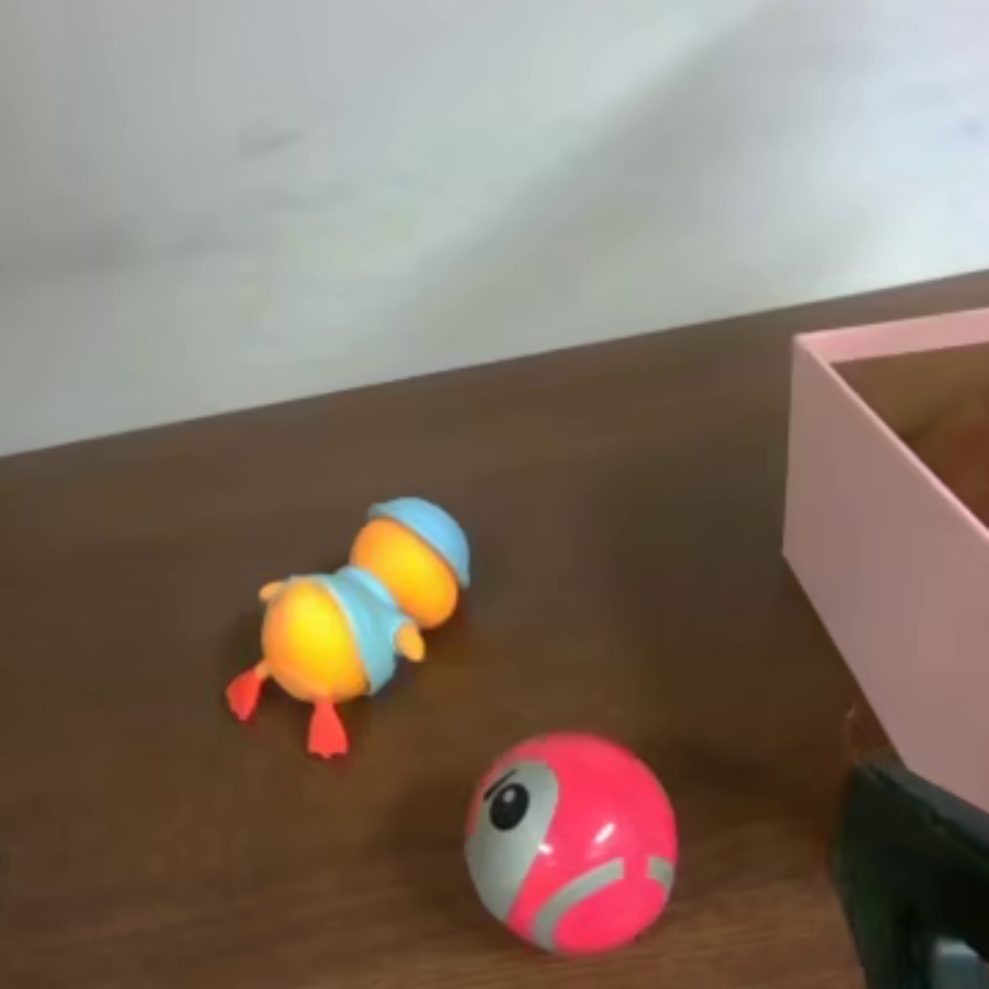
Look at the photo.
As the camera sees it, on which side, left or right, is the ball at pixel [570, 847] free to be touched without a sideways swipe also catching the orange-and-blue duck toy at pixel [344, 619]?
right
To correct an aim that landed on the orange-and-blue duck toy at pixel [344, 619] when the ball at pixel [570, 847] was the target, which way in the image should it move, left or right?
right
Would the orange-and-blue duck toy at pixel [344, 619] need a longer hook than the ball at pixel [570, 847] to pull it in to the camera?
yes
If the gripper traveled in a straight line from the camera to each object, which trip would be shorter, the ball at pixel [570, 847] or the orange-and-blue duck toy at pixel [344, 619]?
the ball
